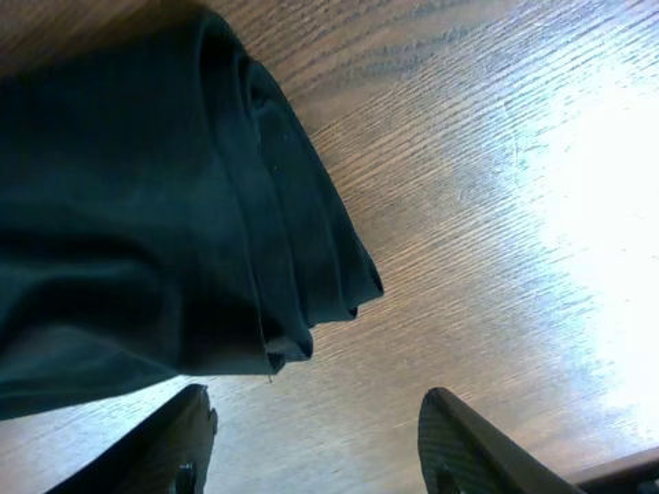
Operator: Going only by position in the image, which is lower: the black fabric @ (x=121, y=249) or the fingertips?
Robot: The fingertips are lower in the image.
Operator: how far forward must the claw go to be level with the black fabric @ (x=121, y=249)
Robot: The black fabric @ (x=121, y=249): 8.7 cm.
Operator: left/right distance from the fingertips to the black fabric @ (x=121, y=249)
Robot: Close to 7.7 cm to the left.
